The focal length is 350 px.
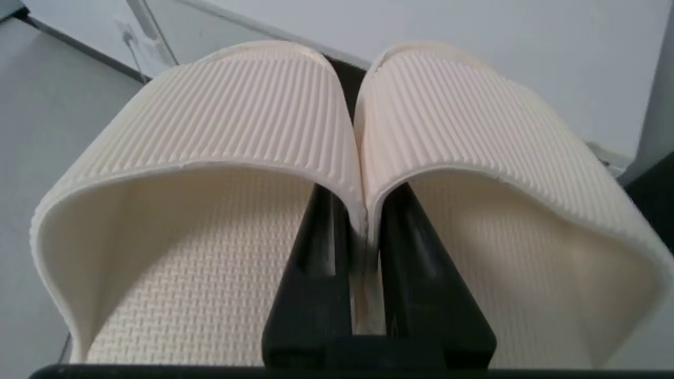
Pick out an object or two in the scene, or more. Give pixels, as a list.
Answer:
- cream slippers (232, 137)

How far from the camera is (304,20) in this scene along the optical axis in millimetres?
420

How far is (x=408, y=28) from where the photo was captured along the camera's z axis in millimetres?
400

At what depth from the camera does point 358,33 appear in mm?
401
